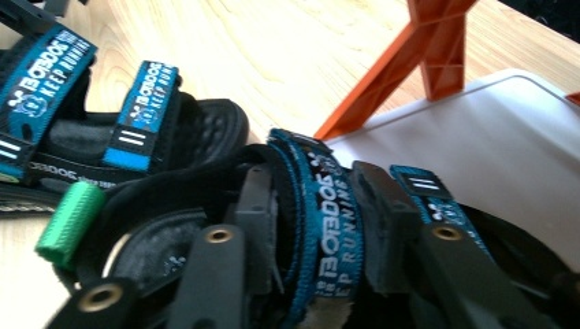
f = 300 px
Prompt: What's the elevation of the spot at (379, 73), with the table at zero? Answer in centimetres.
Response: approx. 5.9 cm

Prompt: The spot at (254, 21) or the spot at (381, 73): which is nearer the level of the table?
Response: the spot at (254, 21)

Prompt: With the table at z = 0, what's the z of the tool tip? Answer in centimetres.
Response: approx. 7.2 cm

